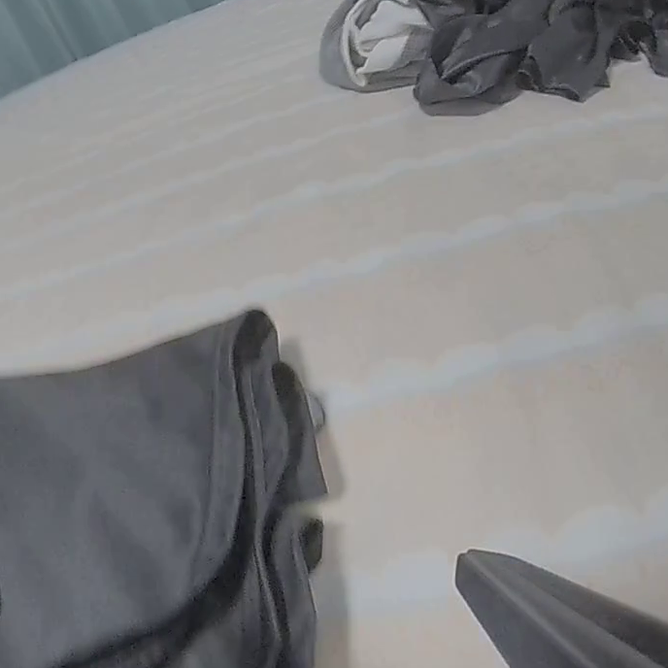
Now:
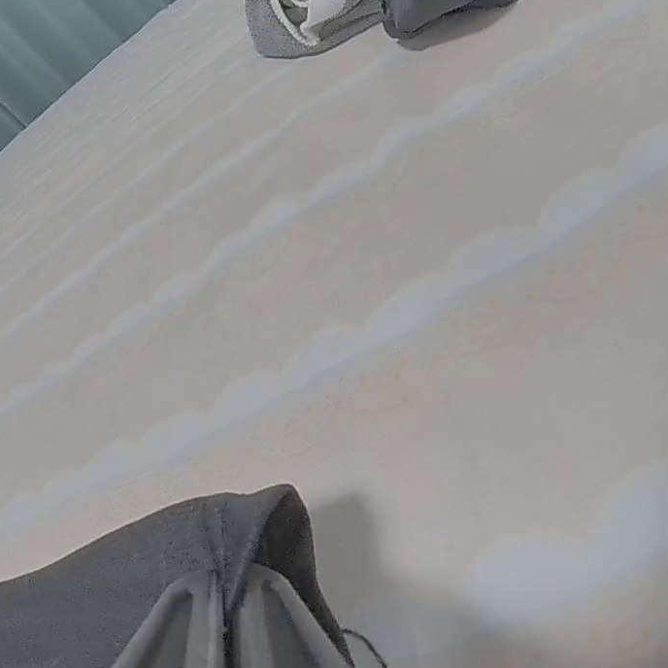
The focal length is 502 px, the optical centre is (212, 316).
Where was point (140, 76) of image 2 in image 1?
[210, 53]
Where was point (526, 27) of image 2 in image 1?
[501, 123]
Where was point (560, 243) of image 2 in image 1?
[462, 246]
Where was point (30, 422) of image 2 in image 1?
[99, 283]
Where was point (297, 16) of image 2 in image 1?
[357, 61]
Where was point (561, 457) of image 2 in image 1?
[427, 334]
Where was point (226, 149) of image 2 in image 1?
[280, 140]
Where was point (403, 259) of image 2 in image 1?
[377, 235]
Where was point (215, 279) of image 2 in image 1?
[258, 220]
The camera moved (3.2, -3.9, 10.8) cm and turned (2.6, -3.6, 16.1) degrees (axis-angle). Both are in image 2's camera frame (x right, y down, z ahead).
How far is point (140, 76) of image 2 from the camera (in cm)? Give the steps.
Same point in image 1: (210, 53)
Lens distortion: too large to triangulate
Depth by eye ≈ 62.0 cm
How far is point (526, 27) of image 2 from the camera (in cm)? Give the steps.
Same point in image 1: (501, 123)
Lens distortion: too large to triangulate
Depth by eye ≈ 17.6 cm
